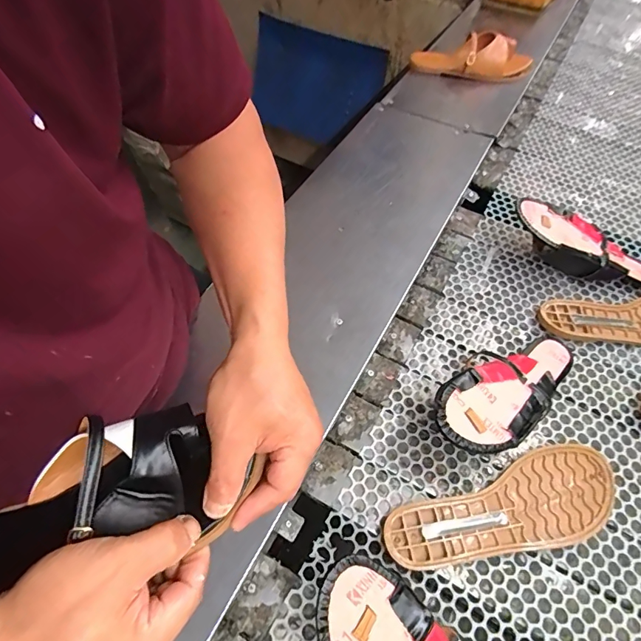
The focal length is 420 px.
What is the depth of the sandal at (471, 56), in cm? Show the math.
Edges: (410, 58), (532, 58)
Actual size ≈ 25.3 cm
Size in pixels = 532 - 410 = 122 px
Distance = focal length × actual size / size in pixels = 420 × 25.3 / 122 = 87.1 cm
